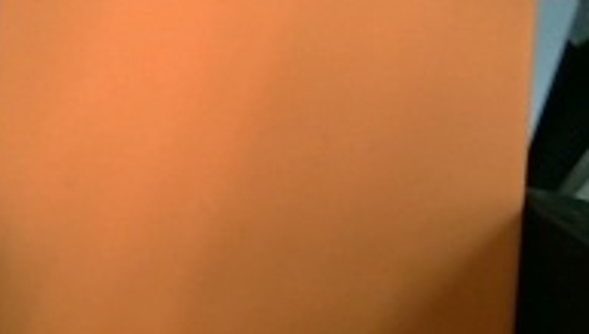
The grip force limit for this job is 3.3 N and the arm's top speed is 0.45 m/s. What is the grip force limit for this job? The grip force limit is 3.3 N.
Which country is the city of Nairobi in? Nairobi is in Kenya.
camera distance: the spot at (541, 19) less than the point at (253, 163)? No.
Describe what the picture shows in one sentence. A flat orange surface fills most of the view, with some dark and greyish shapes along the right side.
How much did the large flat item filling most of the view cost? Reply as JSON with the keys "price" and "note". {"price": null, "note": "The photo can't show what it cost."}
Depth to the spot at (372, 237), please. 8.5 cm.
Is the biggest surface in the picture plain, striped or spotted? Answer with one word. Plain
